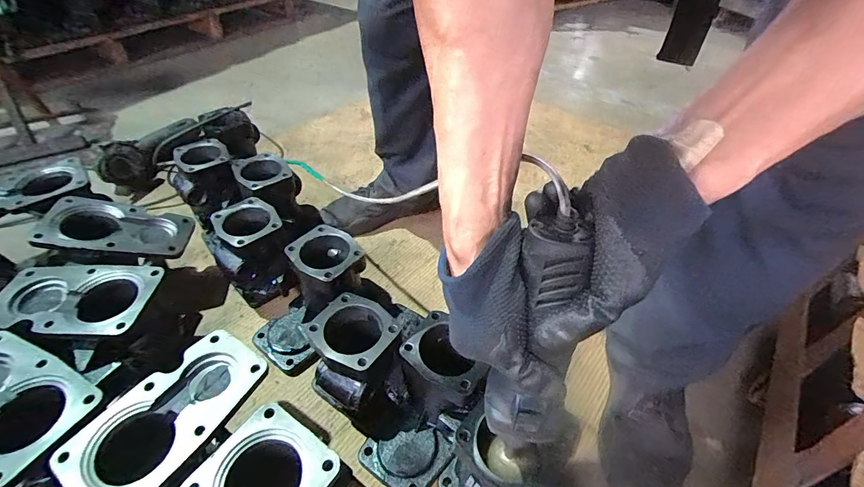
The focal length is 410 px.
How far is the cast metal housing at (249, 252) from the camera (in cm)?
67.2
